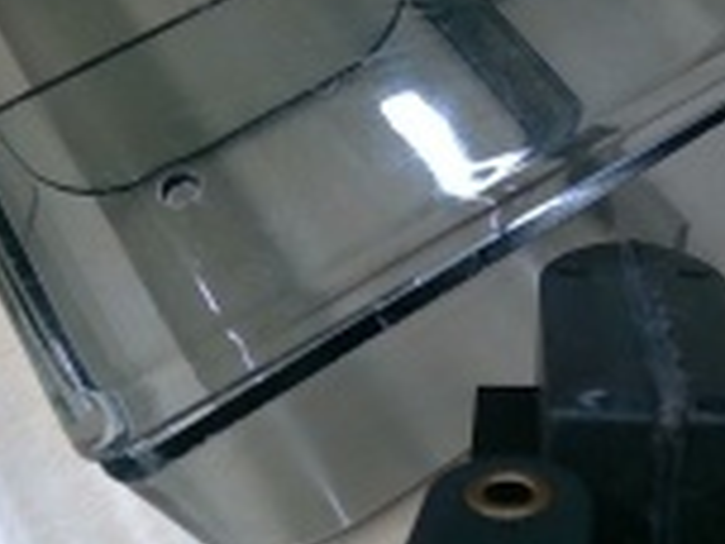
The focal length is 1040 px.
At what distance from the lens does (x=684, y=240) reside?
0.105 meters

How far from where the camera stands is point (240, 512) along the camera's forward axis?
93 millimetres

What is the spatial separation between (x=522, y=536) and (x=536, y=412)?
20 millimetres

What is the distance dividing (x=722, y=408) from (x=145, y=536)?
8.5cm

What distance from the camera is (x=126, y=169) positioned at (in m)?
0.153

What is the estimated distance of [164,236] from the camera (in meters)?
0.143

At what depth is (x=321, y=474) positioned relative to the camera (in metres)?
0.095

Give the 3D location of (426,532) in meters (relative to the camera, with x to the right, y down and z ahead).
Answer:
(0.004, 0.016, 0.066)

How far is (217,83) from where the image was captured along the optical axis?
0.165 meters

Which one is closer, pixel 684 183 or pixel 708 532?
pixel 708 532

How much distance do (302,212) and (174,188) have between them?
0.020 m

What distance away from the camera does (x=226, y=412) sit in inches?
3.19

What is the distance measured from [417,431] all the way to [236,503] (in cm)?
1.8

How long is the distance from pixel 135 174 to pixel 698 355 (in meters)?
0.097

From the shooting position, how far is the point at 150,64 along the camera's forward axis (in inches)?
6.63

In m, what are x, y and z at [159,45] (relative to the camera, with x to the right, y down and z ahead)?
(-0.031, -0.036, 0.170)

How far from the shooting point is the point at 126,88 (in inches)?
6.55

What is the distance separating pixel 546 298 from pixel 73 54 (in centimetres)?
11.0

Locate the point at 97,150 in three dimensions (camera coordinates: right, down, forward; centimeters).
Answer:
(-3.7, -1.8, 15.7)
